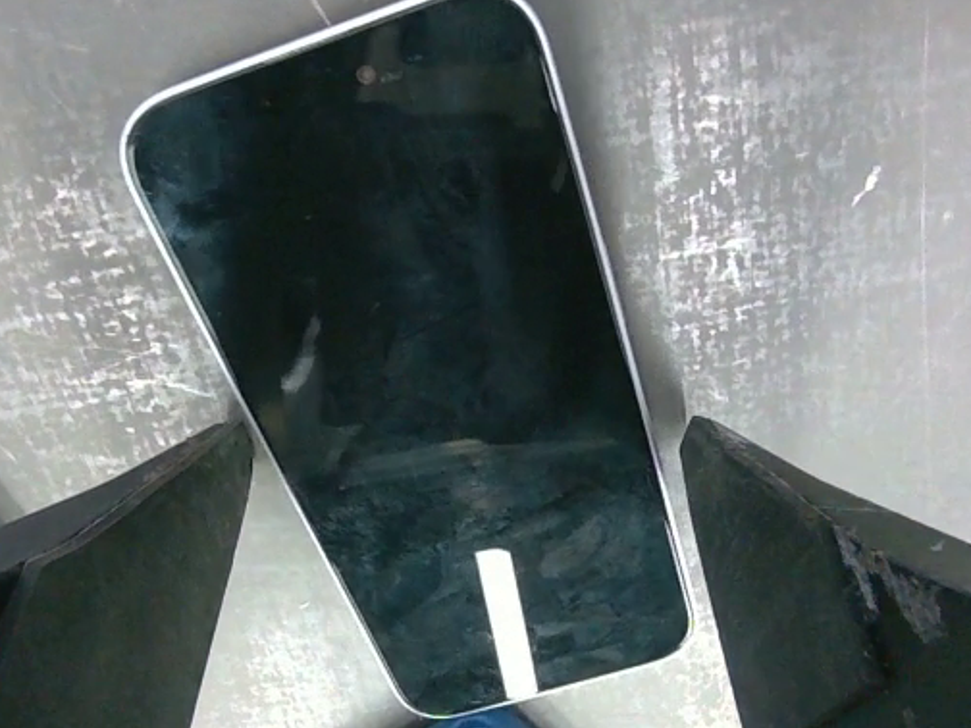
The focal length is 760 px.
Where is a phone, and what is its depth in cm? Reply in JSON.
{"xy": [365, 203], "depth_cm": 12.6}
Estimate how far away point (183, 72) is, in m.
0.124
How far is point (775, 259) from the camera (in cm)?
14.0
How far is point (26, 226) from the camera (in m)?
0.133
